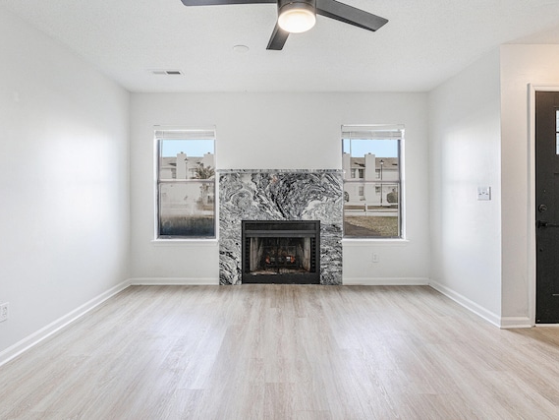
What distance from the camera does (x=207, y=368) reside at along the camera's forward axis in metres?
2.42

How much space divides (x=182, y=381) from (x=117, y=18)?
2.75m

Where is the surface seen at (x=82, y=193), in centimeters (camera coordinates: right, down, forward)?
(-203, -17, 356)

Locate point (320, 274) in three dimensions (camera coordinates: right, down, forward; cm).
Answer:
(56, 89, 479)

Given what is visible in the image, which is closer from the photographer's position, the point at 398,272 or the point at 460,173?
the point at 460,173

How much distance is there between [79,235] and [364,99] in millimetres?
3877

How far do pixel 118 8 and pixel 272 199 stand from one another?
2801 mm

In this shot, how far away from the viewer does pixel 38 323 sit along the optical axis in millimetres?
2899

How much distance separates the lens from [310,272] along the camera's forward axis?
484cm

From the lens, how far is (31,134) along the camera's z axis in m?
2.81

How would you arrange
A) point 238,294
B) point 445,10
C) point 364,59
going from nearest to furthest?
point 445,10, point 364,59, point 238,294

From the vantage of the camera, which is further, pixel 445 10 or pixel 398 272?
pixel 398 272

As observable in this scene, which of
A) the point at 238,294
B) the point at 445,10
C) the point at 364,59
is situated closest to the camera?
the point at 445,10

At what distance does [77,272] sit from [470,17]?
165 inches

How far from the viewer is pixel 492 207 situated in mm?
3420

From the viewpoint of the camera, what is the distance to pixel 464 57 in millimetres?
3598

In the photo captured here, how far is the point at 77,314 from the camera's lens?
345cm

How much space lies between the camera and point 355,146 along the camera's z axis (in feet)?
16.0

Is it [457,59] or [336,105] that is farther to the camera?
[336,105]

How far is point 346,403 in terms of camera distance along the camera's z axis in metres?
2.01

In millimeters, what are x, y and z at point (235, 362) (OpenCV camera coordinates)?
(-319, 1098, 2512)

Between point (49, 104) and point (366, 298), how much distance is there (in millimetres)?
3811

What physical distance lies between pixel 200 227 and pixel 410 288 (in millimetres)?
2954
